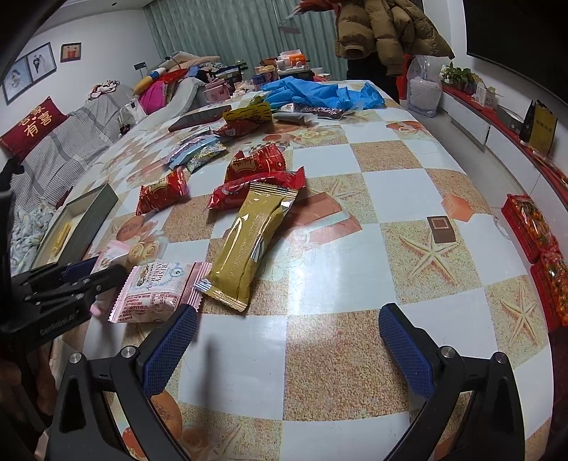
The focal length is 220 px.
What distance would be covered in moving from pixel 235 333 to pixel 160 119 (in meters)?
1.850

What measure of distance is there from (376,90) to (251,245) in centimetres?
32.3

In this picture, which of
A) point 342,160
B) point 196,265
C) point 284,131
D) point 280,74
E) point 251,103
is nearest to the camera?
point 196,265

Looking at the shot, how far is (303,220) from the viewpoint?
0.538 ft

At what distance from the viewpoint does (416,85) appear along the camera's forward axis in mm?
1264

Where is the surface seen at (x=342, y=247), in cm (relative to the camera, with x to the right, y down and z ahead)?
(3.7, 0.3, 14.3)

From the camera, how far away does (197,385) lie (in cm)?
10.2

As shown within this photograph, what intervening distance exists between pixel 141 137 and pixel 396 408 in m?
0.778

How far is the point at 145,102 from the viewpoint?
1324 mm

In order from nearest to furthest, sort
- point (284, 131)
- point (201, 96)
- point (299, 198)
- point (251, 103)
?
point (299, 198)
point (284, 131)
point (251, 103)
point (201, 96)

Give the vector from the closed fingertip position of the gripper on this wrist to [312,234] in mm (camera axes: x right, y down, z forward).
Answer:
(18, -43, 25)

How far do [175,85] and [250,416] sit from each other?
7.844 feet

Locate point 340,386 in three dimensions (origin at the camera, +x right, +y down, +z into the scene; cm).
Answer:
(2.7, 7.3, 9.1)

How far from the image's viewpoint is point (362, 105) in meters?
0.263

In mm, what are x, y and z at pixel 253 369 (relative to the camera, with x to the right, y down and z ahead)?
(-18, 70, 105)

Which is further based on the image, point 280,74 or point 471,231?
point 280,74

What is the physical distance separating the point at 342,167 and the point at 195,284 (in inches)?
6.44

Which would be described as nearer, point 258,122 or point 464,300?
point 464,300

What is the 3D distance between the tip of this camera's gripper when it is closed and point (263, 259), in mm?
36

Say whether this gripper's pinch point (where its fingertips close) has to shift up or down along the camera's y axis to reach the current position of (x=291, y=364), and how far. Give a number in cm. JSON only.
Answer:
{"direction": "down", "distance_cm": 2.8}

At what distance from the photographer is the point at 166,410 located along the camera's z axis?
3.42 inches

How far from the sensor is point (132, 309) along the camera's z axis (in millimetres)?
118

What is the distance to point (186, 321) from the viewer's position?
0.097m

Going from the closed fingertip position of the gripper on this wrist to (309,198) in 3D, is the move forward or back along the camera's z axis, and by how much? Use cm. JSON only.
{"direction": "forward", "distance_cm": 4.9}

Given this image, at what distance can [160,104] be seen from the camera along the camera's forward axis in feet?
4.528

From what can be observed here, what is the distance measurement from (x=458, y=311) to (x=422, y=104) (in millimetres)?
2071

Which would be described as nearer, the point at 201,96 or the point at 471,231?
the point at 471,231
